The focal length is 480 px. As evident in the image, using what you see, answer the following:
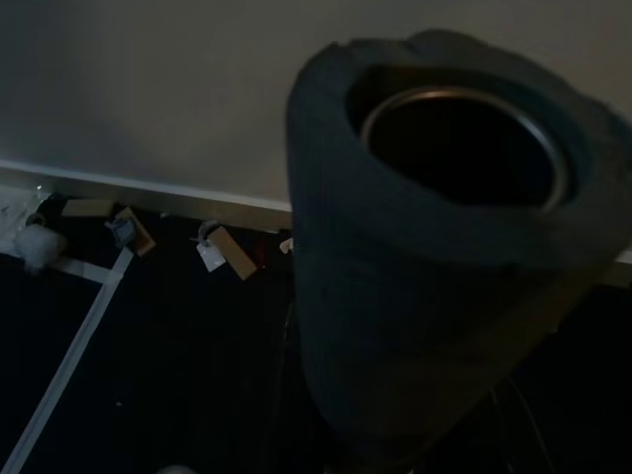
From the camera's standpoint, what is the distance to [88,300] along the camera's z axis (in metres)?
0.903

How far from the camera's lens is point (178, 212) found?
934 mm

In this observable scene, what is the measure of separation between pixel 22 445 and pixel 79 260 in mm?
332

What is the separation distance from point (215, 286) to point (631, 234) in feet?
2.754

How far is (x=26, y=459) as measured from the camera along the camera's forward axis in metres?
0.793

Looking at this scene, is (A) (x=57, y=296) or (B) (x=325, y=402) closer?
(B) (x=325, y=402)

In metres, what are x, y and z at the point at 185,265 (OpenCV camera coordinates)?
(-0.238, 0.051, 0.890)

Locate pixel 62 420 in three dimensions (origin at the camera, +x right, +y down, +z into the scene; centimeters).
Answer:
(-42.0, 30.6, 80.9)

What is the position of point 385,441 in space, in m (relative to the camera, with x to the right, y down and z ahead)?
(0.010, 0.028, 0.065)

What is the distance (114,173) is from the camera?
0.914m

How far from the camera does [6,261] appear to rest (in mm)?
987

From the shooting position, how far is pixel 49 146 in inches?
35.45

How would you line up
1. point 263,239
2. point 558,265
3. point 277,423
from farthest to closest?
1. point 263,239
2. point 277,423
3. point 558,265

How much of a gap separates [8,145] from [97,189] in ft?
0.593

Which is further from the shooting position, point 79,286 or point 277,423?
point 79,286

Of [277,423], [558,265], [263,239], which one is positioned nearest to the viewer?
[558,265]

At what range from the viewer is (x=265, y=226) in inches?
34.42

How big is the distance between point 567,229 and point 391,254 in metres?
0.017

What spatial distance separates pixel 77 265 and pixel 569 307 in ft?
3.341

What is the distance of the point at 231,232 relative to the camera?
0.897 metres

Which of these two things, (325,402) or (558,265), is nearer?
(558,265)

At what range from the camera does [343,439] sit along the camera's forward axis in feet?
0.220

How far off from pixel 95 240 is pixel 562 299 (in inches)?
40.25
